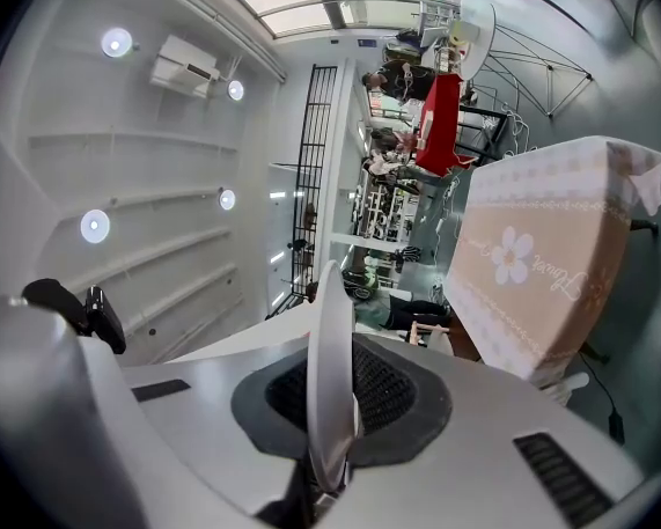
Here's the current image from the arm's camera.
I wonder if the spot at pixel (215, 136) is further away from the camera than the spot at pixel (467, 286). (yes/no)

Yes

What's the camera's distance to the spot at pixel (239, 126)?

Around 4.38 m

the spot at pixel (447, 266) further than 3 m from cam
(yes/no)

No

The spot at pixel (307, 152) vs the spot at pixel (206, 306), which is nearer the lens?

The spot at pixel (307, 152)

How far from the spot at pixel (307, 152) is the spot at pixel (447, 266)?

Around 4.65 m

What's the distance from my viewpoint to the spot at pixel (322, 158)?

Around 4.35 m

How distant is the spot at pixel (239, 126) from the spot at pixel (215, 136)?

Around 0.94 m

